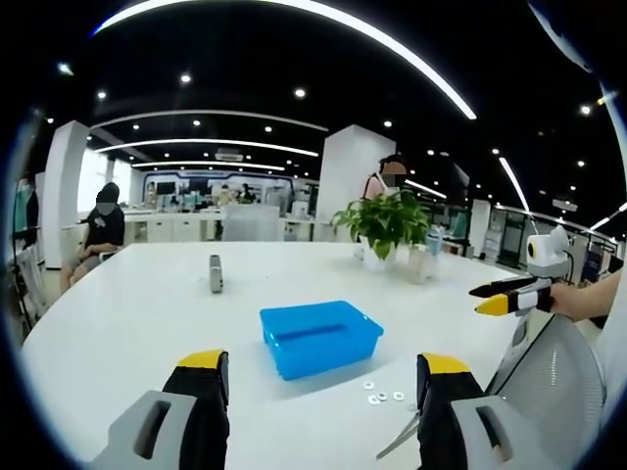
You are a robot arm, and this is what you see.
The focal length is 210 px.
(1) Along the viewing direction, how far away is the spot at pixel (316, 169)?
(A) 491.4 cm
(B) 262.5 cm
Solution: A
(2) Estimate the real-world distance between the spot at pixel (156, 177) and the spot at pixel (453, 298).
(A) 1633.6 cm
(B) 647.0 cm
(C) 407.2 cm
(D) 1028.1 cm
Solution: B
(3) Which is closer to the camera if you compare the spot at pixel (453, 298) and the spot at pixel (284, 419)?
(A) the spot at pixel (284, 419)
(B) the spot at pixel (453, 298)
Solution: A
